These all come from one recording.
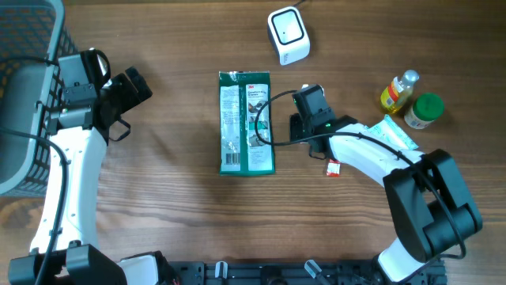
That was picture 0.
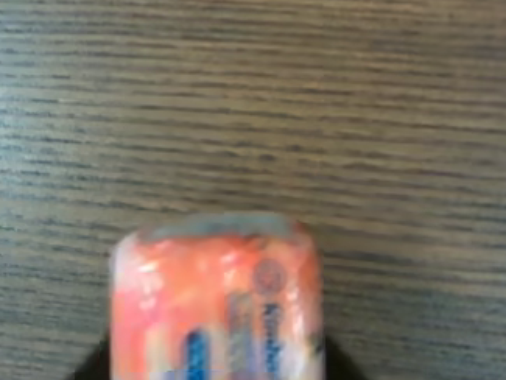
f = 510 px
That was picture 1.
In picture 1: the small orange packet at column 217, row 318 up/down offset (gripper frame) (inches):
1.0 up
